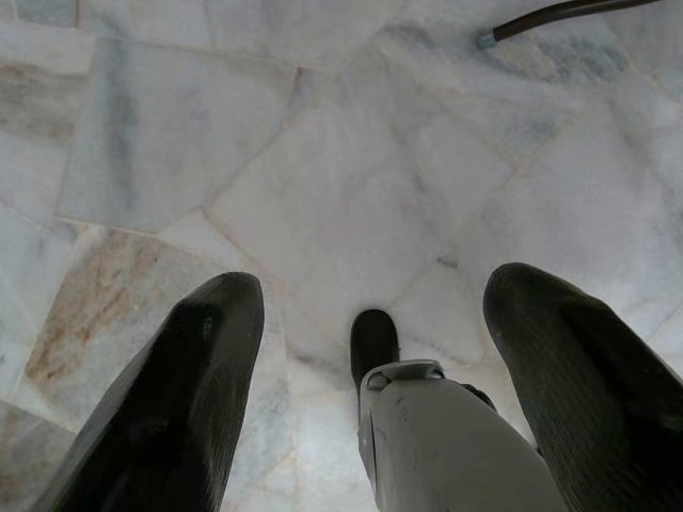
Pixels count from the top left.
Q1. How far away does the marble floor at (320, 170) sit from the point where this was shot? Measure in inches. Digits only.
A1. 26.9

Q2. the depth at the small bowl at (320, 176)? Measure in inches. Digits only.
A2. Small bowl not found

